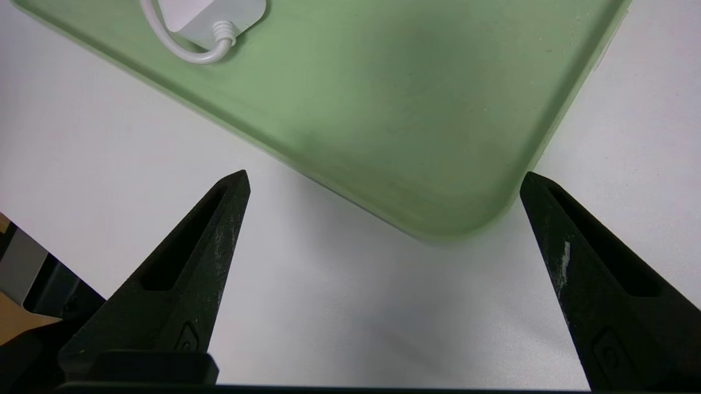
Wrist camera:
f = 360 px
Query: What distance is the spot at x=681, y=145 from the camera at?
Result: 6.2 in
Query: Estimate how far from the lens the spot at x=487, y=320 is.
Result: 6.9 in
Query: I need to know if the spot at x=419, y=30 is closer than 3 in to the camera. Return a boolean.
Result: false
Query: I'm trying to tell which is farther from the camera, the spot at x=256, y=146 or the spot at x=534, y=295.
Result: the spot at x=256, y=146
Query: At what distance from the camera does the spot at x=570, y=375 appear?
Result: 6.5 in
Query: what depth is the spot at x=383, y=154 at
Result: 7.5 in
